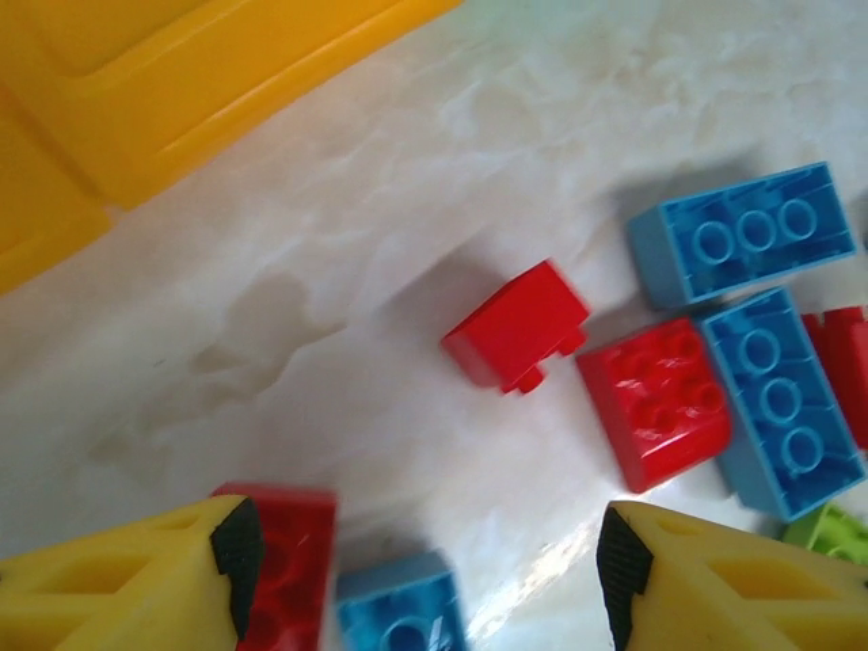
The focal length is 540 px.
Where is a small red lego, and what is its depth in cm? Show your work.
Position in the image: (518, 326)
Opposite edges: (491, 297), (544, 359)
Size in pixels = √((544 - 491)² + (359 - 297)²) = 82 px
Physical size ≈ 2.2 cm
Distance from the camera = focal length × physical size / size in pixels = 540 × 2.2 / 82 = 14.5 cm
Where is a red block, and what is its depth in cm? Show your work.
Position in the image: (655, 400)
Opposite edges: (633, 336), (687, 468)
Size in pixels = √((687 - 633)² + (468 - 336)²) = 143 px
Physical size ≈ 4.4 cm
Distance from the camera = focal length × physical size / size in pixels = 540 × 4.4 / 143 = 16.6 cm
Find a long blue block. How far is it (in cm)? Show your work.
Position in the image: (780, 400)
Opposite edges: (725, 311), (810, 510)
Size in pixels = √((810 - 725)² + (510 - 311)²) = 216 px
Physical size ≈ 6.4 cm
Distance from the camera = focal length × physical size / size in pixels = 540 × 6.4 / 216 = 16.0 cm
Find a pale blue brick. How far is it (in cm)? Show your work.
Position in the image: (400, 617)
Opposite edges: (338, 620), (457, 598)
Size in pixels = √((457 - 338)² + (620 - 598)²) = 121 px
Physical size ≈ 3.1 cm
Distance from the camera = focal length × physical size / size in pixels = 540 × 3.1 / 121 = 13.8 cm
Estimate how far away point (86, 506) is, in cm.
14.6
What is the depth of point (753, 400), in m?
0.16
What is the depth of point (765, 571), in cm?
7.0
